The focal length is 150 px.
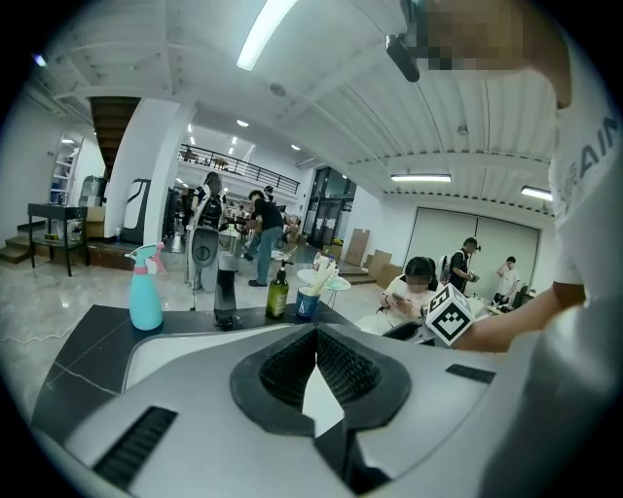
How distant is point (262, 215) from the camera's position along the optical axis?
78.63 inches

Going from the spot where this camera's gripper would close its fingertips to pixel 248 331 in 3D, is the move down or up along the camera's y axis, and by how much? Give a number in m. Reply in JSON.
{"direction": "down", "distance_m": 0.162}

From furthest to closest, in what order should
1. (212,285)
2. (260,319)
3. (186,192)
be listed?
(186,192) → (212,285) → (260,319)

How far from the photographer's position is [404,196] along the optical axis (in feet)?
12.55

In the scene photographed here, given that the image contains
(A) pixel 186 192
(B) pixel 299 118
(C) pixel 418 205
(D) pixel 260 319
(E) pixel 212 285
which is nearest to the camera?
(D) pixel 260 319

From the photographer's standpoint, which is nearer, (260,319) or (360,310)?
(260,319)

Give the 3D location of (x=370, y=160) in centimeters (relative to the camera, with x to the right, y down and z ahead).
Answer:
(120.1, -193.6, 273.4)

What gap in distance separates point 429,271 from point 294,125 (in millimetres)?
2907

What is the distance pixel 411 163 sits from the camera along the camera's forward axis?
2.23 m

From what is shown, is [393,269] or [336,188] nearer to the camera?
[393,269]

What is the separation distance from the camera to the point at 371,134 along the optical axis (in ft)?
6.42

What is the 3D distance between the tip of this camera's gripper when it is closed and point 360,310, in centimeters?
277.1

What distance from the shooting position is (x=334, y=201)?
4861 mm

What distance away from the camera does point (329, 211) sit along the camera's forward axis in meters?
4.98

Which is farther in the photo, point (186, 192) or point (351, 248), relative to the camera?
point (351, 248)

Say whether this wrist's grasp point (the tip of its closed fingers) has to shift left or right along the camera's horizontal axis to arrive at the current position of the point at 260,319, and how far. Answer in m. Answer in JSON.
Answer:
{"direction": "left", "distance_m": 0.170}

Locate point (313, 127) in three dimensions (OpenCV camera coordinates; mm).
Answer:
(0, -2159, 2142)

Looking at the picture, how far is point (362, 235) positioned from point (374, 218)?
0.69m

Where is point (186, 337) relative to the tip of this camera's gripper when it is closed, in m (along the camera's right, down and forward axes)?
(-0.302, 0.146, 0.137)

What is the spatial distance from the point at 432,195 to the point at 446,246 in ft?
4.72

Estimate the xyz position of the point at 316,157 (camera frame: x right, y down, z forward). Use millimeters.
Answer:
(61, -1938, 2740)

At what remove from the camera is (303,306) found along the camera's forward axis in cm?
45.1

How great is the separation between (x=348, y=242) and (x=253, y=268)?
3358 millimetres

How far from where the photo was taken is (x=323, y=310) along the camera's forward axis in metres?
0.55

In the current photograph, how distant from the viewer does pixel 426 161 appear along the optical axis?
6.259 ft

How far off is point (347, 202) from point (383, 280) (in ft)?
8.88

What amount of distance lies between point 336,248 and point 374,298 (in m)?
2.23
